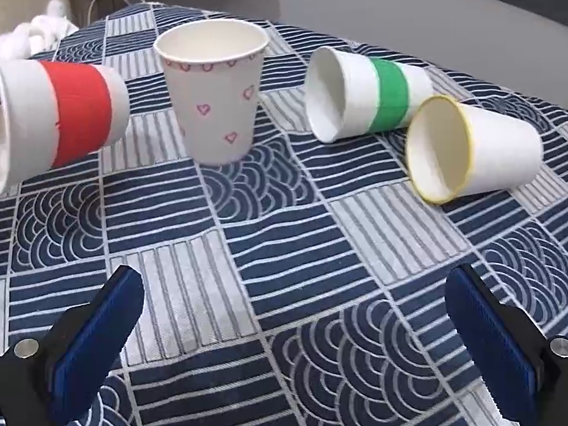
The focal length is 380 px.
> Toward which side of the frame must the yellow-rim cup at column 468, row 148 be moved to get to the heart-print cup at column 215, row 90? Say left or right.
left
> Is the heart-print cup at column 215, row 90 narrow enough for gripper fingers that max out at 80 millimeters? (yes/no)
Yes.
